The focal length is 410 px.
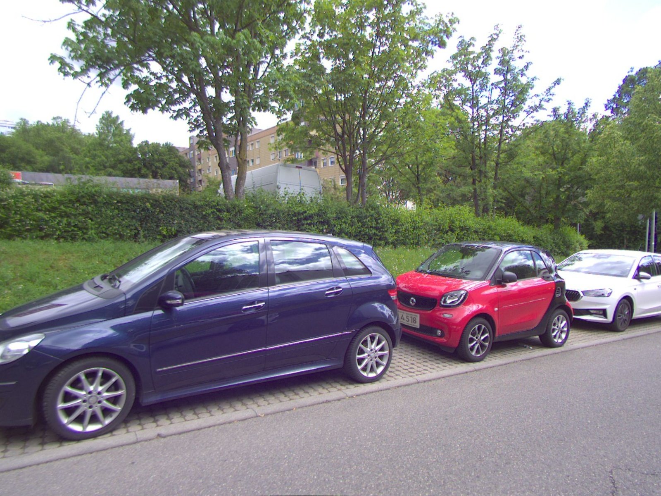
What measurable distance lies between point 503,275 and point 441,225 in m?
10.4

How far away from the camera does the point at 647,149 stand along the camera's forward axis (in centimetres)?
1287

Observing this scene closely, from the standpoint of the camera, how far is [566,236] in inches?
871

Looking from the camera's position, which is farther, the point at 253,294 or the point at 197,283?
the point at 197,283

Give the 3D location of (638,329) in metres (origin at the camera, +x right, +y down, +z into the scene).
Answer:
(5.77, 1.47, 7.98)

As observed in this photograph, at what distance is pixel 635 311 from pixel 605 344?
2430 mm

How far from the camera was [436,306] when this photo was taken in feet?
18.3

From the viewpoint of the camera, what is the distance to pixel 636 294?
27.2 ft

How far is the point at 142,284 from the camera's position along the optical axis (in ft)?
10.7

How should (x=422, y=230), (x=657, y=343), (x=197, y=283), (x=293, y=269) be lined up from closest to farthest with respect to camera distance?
(x=197, y=283)
(x=293, y=269)
(x=657, y=343)
(x=422, y=230)

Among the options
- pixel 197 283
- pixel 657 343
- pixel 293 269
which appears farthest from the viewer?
pixel 657 343

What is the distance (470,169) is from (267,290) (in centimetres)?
1704

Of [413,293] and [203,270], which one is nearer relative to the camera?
[203,270]

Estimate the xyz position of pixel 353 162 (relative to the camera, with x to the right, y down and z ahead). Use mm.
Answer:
(827, -3111, 15532)

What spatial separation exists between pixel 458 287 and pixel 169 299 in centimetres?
384

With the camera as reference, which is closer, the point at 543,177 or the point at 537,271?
the point at 537,271

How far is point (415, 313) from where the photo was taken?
5.78m

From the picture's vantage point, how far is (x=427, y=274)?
6.08m

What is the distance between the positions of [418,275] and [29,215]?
750 cm

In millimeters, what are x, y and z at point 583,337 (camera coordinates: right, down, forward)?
(4222, 1451, 7074)

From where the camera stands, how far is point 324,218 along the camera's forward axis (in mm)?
12328

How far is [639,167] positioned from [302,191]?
9.21m

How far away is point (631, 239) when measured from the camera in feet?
98.3
